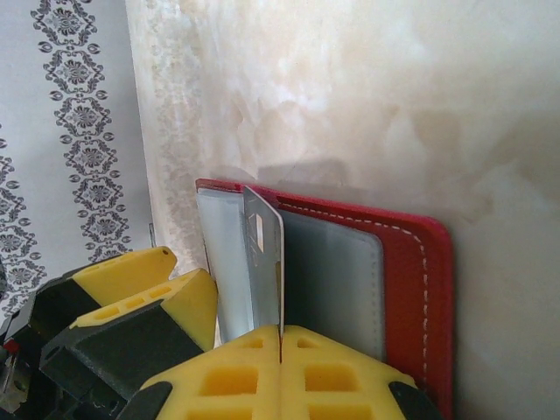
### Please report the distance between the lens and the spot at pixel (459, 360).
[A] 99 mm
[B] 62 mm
[B] 62 mm

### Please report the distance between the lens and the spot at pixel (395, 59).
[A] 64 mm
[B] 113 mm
[A] 64 mm

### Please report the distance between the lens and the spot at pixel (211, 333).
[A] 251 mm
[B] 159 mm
[B] 159 mm

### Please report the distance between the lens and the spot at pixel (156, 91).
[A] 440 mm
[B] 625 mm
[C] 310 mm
[C] 310 mm

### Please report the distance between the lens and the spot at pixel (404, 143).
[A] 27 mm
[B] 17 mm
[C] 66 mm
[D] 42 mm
[C] 66 mm

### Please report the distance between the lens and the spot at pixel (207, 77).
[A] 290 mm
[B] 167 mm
[B] 167 mm

